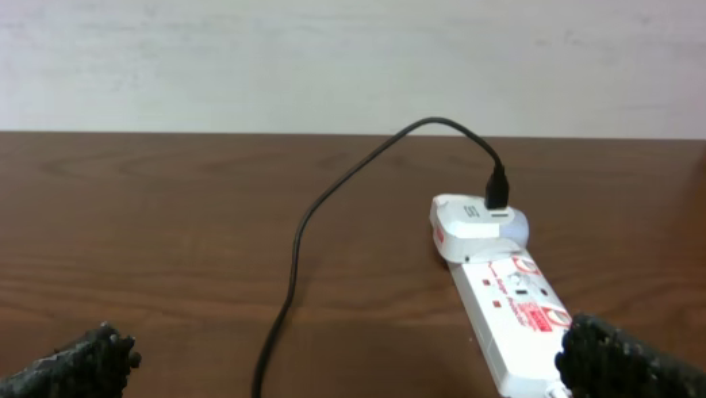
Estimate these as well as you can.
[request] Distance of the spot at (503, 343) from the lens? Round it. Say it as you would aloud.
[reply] twenty-eight centimetres
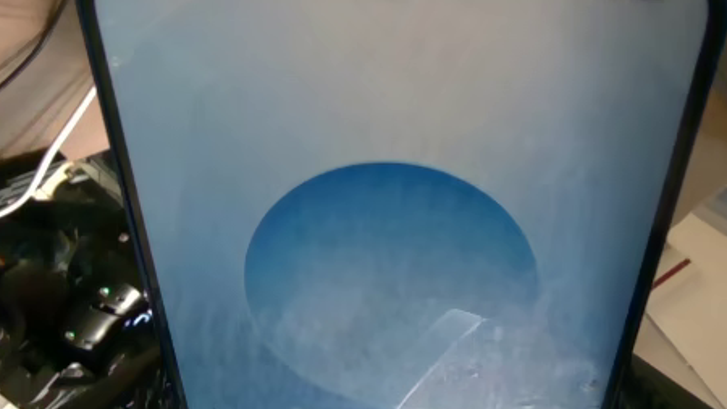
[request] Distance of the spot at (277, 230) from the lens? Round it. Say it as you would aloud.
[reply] eight centimetres
